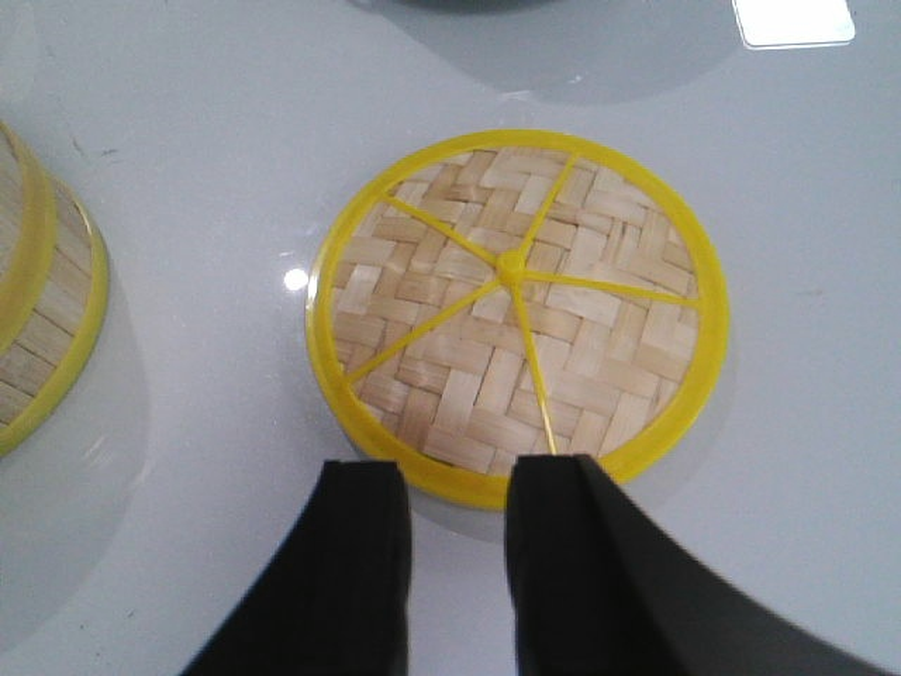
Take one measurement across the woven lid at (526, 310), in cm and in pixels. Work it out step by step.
Physical span ≈ 21.8 cm
Edges: (311, 357), (718, 270)
Apparent span = sqrt((718 - 311)^2 + (357 - 270)^2) = 416 px
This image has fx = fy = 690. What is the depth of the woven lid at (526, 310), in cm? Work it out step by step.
Distance = focal length * physical span / apparent span = 690 * 21.8 / 416 = 36.2 cm
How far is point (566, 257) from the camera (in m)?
0.356
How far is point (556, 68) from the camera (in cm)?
45.8
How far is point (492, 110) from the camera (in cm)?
44.7
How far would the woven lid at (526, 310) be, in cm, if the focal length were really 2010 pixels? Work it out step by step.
Distance = focal length * physical span / apparent span = 2010 * 21.8 / 416 = 105.3 cm
